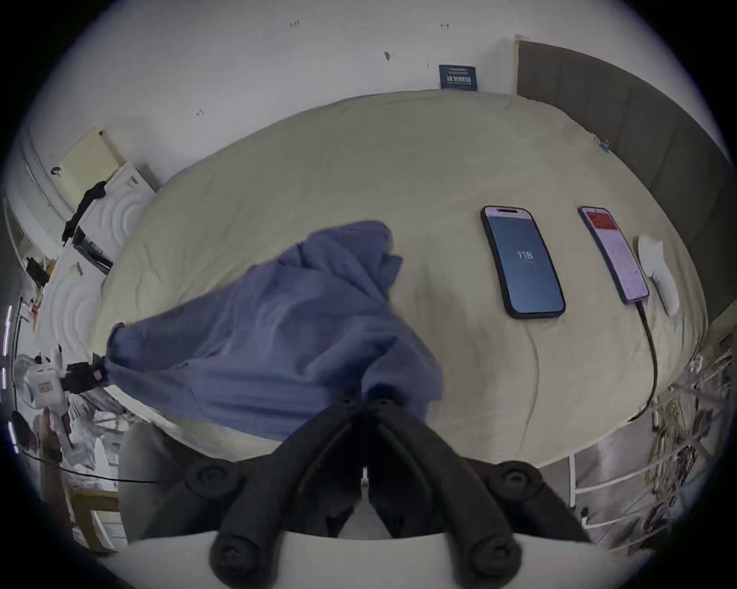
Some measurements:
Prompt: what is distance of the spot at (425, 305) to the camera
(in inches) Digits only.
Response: 7.9

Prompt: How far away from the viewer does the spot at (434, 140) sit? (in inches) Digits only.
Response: 13.3

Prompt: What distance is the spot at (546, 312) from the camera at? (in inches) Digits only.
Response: 6.5

